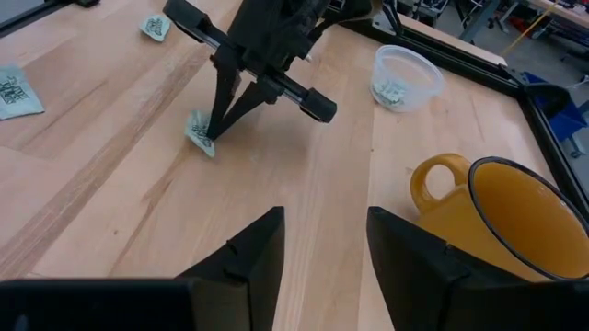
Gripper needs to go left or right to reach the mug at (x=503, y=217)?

Pretty sure it's right.

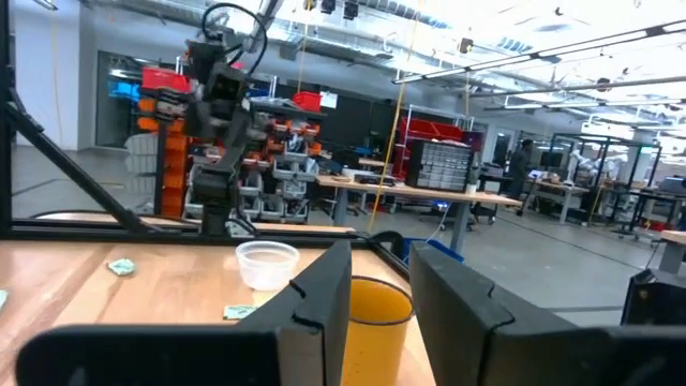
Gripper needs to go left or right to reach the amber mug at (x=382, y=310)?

Pretty sure it's right.

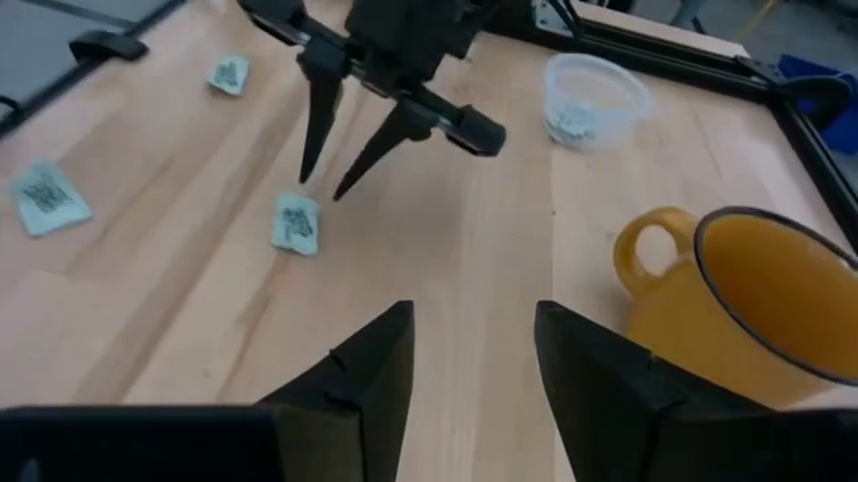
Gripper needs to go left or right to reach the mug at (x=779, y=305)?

Pretty sure it's right.

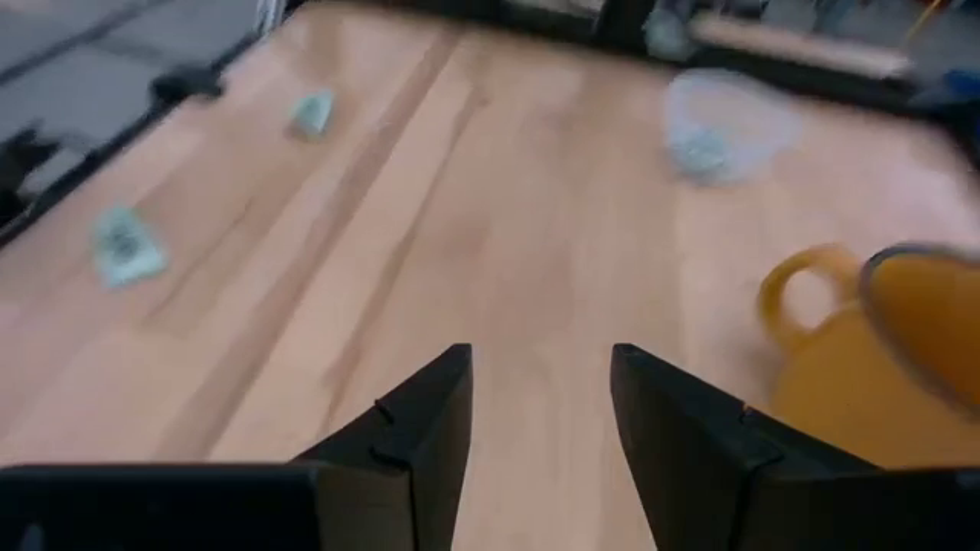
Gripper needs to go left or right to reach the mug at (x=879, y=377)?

Pretty sure it's right.

